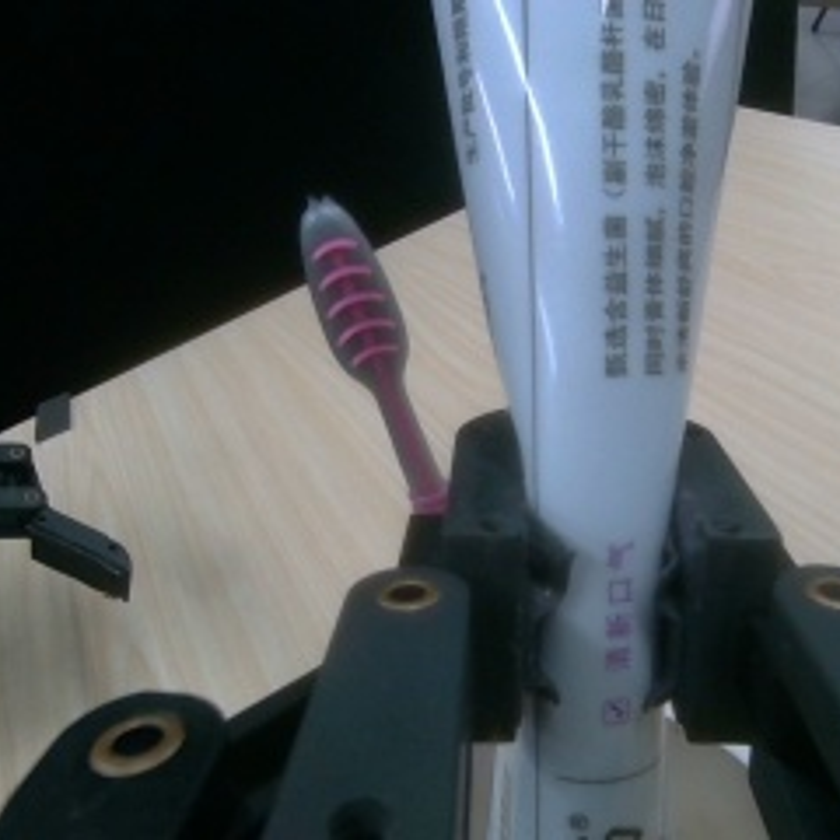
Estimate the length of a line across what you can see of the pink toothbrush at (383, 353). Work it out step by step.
True size ≈ 1.1 cm
Endpoints: (345, 368), (408, 345)
Size in the image = sqrt((408 - 345)^2 + (368 - 345)^2) = 67 px
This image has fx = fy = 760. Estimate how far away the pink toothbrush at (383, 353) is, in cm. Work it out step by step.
Depth = focal length * true size / size in the image = 760 * 1.1 / 67 = 12.5 cm
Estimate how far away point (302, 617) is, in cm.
30.1
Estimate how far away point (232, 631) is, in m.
0.304
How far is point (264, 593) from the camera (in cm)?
31.5
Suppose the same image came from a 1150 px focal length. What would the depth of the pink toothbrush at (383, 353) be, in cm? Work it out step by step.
Depth = focal length * true size / size in the image = 1150 * 1.1 / 67 = 18.9 cm
